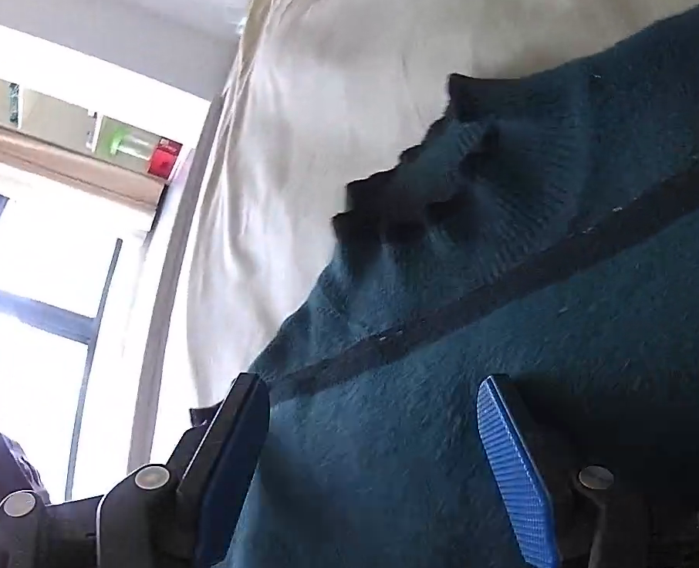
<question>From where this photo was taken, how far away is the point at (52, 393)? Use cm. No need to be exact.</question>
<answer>205 cm</answer>
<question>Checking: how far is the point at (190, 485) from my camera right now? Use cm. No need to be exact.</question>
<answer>8 cm</answer>
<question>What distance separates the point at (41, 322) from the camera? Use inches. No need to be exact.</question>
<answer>83 in</answer>
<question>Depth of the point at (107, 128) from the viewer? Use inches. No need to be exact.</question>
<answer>82 in</answer>
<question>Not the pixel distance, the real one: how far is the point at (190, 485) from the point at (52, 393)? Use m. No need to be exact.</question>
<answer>2.52 m</answer>
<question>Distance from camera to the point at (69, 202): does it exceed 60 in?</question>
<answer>yes</answer>
